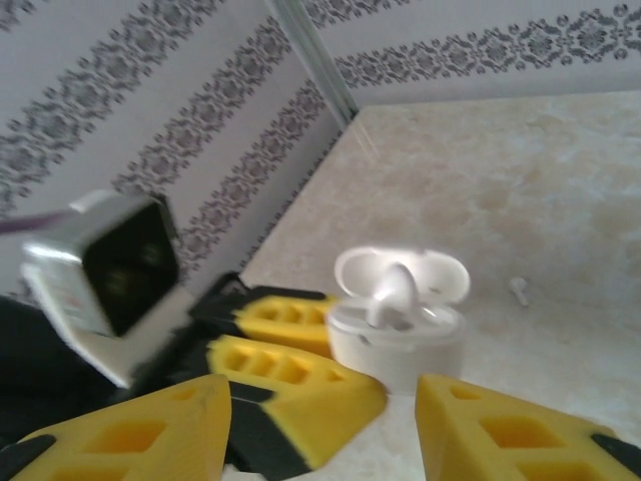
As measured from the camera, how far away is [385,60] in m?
0.705

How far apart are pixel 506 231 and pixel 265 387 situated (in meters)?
0.419

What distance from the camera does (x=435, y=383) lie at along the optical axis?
0.083m

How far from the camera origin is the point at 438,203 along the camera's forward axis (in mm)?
550

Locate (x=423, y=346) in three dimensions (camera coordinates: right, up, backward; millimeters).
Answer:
(31, -30, -118)

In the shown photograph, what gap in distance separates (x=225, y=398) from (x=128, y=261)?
7.6cm

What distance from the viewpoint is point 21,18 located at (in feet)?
1.566

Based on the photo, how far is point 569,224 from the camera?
432 millimetres

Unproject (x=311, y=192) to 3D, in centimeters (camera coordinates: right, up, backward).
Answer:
(-1.6, 9.5, -72.4)

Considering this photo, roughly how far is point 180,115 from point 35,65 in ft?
0.639

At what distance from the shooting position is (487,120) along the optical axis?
23.55 inches

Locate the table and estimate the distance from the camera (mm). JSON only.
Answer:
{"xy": [562, 180], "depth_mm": 469}

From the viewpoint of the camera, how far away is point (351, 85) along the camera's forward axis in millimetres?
806

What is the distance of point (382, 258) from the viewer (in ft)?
0.441

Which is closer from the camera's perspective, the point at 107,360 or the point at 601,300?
the point at 107,360

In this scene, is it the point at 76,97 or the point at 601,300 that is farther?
the point at 76,97

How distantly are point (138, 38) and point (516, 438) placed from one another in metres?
0.670

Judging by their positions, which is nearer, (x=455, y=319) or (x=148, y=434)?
(x=148, y=434)
